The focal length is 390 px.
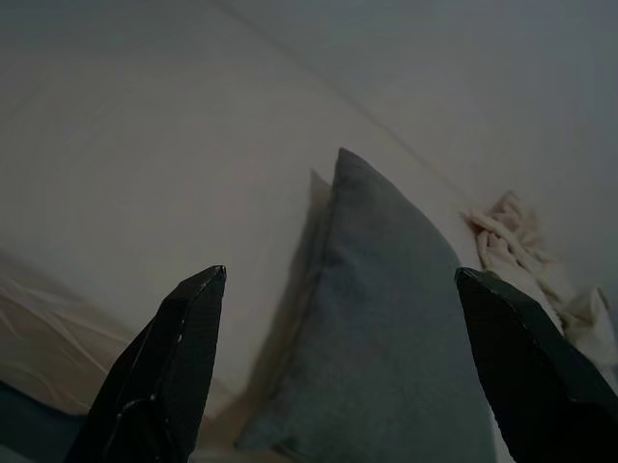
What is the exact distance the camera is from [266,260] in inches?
17.71

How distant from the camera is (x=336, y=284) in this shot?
1.177 ft

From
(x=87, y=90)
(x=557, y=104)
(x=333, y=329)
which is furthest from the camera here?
(x=557, y=104)

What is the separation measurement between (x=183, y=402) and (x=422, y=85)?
933mm

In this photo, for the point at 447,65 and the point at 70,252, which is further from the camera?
the point at 447,65

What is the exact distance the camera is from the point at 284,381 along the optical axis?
289mm

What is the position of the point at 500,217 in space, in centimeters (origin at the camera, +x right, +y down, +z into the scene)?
(48.3, -2.6, 98.2)

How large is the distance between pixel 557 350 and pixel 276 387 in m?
0.25

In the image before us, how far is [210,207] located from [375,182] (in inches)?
8.09

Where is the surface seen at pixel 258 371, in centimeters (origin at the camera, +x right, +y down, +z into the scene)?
(-4.7, 13.3, 36.1)

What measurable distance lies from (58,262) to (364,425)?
287 millimetres

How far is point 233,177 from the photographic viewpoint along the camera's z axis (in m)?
0.51

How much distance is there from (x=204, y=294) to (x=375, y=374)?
0.25 meters

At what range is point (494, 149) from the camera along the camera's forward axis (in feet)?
3.05

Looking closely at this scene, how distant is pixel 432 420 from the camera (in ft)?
1.03

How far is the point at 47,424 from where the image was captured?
18.50 inches

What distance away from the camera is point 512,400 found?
8.1 cm

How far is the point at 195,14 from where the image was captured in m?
0.81

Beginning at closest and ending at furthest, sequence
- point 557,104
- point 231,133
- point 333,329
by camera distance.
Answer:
point 333,329 < point 231,133 < point 557,104

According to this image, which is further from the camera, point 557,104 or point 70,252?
point 557,104

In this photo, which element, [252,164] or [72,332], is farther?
[252,164]

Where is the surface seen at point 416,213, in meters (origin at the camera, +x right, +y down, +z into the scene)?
(0.143, -0.019, 0.519)

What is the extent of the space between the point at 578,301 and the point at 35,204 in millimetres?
914
